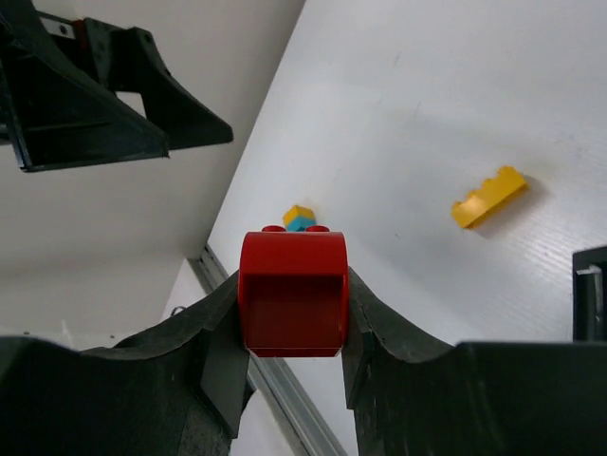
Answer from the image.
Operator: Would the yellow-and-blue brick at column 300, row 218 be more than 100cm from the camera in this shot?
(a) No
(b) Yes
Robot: a
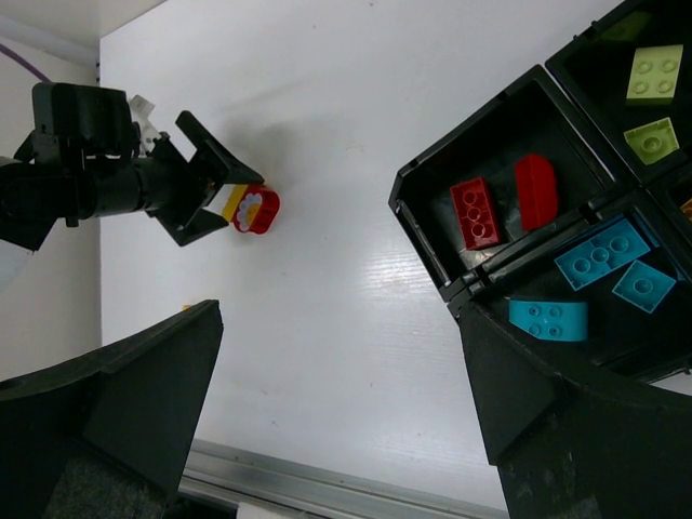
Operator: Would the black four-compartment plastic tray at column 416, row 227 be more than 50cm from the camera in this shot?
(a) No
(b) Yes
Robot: a
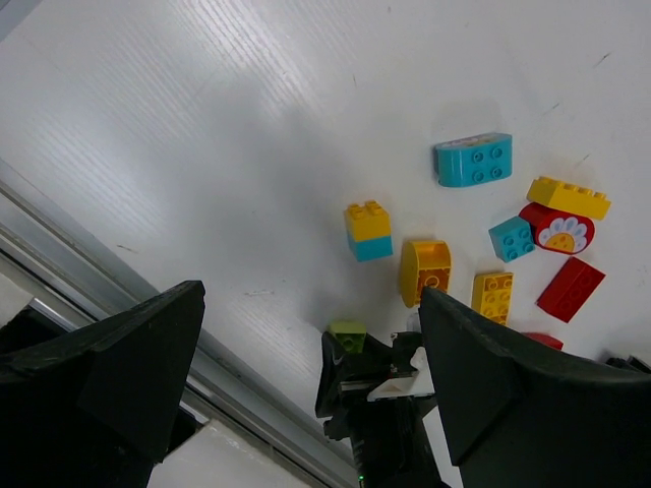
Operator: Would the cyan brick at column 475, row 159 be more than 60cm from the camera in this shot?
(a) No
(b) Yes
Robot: a
